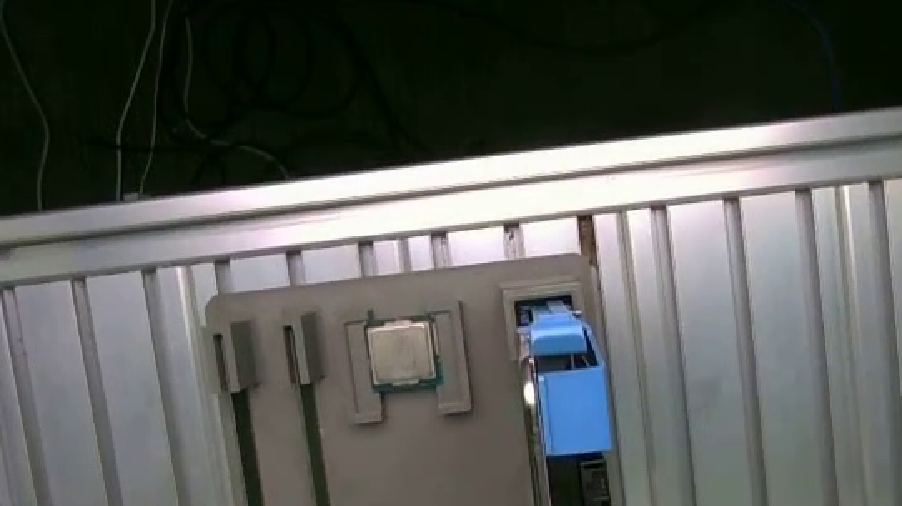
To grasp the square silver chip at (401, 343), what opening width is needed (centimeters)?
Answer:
About 3.5 centimeters.
